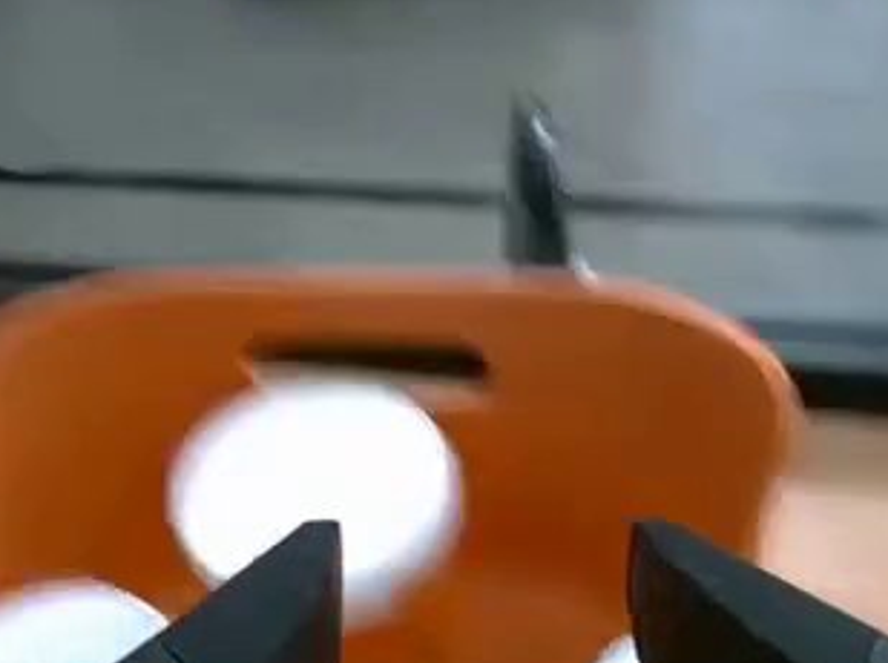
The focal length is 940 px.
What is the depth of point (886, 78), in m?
2.038
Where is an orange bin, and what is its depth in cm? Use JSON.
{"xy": [616, 426], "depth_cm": 17.5}
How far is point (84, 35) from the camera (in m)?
2.536
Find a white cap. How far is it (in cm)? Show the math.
Location: (311, 452)
Opposite edges: (181, 453), (455, 529)
Apparent size = sqrt((455 - 181)**2 + (529 - 453)**2) = 284 px
Real size ~ 5.1 cm
Distance = focal length * real size / apparent size = 940 * 5.1 / 284 = 16.9 cm
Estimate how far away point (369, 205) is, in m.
1.864
